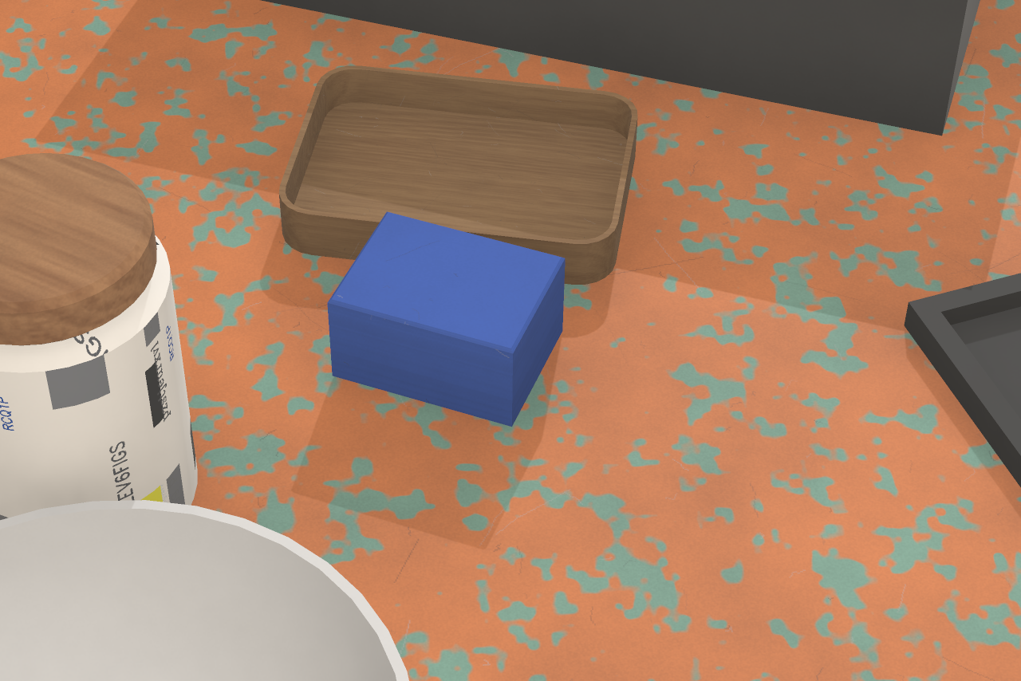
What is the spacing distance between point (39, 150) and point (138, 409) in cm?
20.2

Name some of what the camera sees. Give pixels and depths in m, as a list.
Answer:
- tray (462,164): 0.737 m

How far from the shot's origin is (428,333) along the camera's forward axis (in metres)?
0.637

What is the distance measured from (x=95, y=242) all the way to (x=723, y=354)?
21.4 centimetres

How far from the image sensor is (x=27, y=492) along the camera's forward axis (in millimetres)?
579

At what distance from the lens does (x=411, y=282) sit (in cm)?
65.0

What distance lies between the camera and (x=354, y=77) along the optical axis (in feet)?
2.471

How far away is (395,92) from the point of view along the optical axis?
0.755m

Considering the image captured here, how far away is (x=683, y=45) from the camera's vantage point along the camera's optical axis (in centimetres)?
76.4

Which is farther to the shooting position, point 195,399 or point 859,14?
point 859,14

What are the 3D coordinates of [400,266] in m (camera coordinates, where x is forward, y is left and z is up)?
(0.655, 0.033, 0.022)

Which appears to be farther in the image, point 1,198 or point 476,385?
point 476,385

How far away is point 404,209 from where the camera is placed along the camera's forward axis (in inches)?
28.34

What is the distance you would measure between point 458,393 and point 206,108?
17.5 cm

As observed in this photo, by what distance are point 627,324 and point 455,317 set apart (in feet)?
0.231

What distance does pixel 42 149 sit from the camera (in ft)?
2.445

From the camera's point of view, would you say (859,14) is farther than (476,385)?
Yes

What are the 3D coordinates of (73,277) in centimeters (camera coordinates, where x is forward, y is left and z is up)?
(54.3, 11.0, 1.6)
